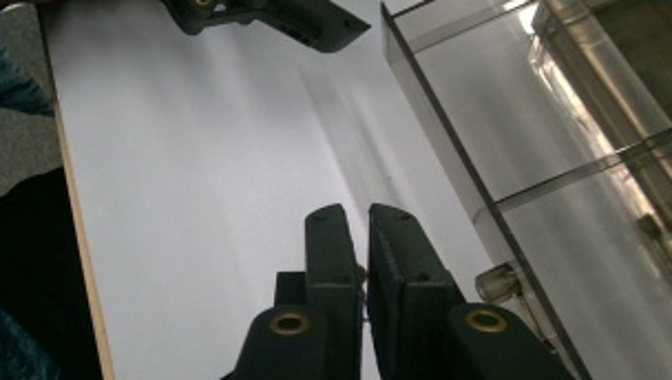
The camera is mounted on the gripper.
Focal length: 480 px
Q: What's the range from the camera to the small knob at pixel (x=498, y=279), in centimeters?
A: 14.6 centimeters
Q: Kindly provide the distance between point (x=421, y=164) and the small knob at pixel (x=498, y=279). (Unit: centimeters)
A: 7.9 centimeters
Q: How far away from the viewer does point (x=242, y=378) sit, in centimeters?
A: 5.7 centimeters
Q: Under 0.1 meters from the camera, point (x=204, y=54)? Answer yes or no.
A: no
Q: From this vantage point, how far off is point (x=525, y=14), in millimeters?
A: 237 millimeters
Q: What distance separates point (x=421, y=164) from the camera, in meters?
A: 0.214 meters
